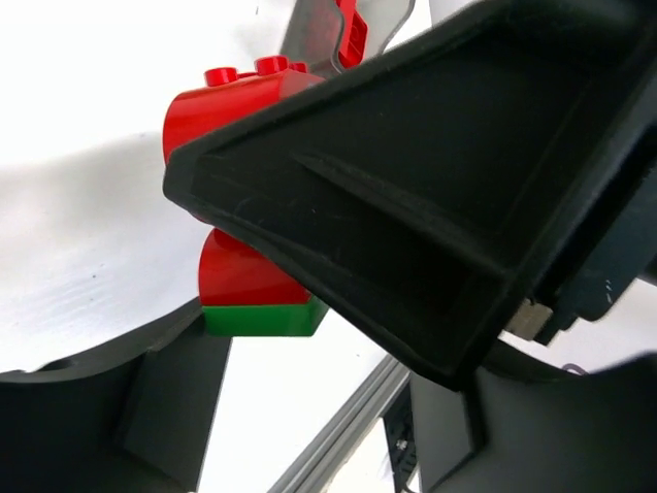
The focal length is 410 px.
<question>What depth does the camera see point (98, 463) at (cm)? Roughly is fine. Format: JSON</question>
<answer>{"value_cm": 7}</answer>
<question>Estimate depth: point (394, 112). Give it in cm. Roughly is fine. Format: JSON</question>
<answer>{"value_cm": 8}</answer>
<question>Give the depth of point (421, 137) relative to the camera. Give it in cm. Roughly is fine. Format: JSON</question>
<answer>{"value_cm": 8}</answer>
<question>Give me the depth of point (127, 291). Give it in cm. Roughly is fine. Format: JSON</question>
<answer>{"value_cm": 22}</answer>
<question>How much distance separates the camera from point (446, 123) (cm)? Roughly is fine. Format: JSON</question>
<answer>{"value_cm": 7}</answer>
